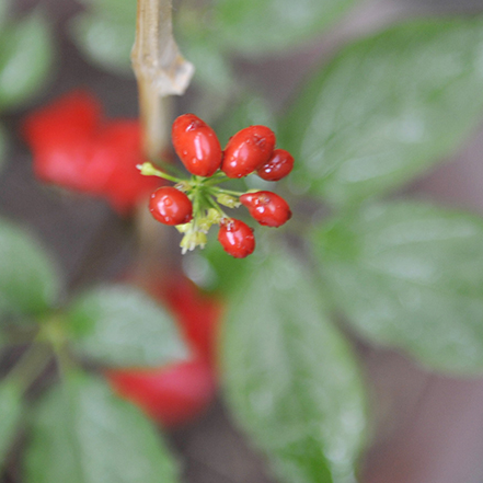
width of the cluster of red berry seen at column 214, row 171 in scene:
2.3 centimetres
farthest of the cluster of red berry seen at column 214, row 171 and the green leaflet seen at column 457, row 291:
the green leaflet
